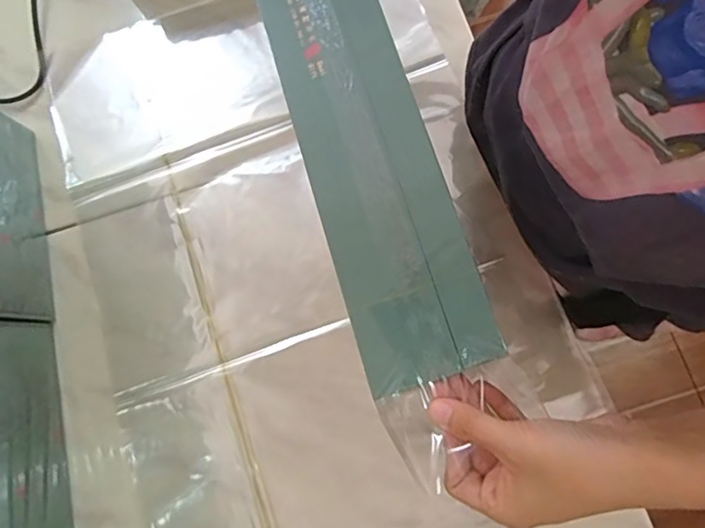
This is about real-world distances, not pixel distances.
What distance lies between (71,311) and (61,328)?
21mm

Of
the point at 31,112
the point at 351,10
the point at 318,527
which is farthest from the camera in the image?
the point at 31,112

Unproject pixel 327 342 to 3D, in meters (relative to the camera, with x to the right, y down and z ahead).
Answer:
(-0.025, 0.080, 0.606)

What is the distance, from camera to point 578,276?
46.1 cm

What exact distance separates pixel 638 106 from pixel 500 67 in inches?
7.85

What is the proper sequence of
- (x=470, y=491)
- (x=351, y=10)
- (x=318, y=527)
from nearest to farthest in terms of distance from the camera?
(x=470, y=491)
(x=351, y=10)
(x=318, y=527)

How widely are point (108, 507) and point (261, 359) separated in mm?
207

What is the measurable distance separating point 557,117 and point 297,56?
198 mm

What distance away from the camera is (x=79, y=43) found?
67.1 cm

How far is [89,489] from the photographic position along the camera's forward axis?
0.616 m

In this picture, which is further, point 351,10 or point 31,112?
point 31,112

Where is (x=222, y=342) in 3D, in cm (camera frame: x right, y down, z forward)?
(-13.8, 8.0, 61.5)

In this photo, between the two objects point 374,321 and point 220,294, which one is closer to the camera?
point 374,321

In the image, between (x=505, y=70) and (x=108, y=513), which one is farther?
(x=108, y=513)

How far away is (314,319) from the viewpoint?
2.001ft

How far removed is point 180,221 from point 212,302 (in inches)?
4.08

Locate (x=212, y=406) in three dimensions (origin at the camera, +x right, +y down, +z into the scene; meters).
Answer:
(-0.147, 0.146, 0.617)

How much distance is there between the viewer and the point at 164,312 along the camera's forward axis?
25.13 inches

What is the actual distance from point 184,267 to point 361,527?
32.5 cm

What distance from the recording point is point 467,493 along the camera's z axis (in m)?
0.353

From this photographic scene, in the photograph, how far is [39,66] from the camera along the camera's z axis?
673 millimetres

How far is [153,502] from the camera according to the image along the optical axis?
0.607 m

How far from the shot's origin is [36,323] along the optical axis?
1.986 feet
